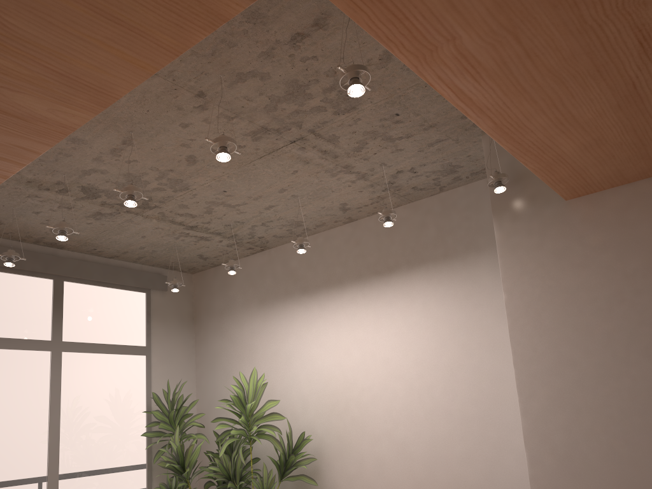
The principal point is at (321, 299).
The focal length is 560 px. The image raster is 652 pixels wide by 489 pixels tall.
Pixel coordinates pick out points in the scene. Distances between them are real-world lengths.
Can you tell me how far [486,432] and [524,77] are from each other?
9.46ft

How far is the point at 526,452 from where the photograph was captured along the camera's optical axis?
11.0ft

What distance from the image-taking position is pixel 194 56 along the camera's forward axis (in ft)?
9.06

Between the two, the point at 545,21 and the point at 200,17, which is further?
the point at 545,21

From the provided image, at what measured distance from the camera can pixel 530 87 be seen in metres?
2.14

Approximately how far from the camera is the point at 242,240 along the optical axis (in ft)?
18.5

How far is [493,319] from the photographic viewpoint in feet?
14.2

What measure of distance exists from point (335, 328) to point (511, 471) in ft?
6.48

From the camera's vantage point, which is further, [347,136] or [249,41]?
[347,136]

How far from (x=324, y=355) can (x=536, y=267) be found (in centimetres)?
239

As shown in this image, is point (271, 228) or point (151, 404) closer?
point (271, 228)

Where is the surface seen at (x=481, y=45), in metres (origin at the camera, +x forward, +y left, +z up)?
(1.87, -0.53, 0.84)

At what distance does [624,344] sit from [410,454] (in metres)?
2.07

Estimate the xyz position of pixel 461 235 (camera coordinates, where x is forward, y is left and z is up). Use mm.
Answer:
(4566, -1138, 519)

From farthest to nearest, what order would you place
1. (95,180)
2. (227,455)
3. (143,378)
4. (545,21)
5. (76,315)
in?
(143,378) → (76,315) → (227,455) → (95,180) → (545,21)

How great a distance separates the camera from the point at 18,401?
194 inches

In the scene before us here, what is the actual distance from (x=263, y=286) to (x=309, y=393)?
4.17 feet

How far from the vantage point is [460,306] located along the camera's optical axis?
4.50 m

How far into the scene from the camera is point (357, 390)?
5.04 m

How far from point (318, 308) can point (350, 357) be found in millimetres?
612

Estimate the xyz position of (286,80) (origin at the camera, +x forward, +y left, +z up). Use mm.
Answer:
(3011, 190, 1171)

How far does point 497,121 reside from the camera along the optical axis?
2380mm

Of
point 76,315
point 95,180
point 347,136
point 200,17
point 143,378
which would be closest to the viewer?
point 200,17
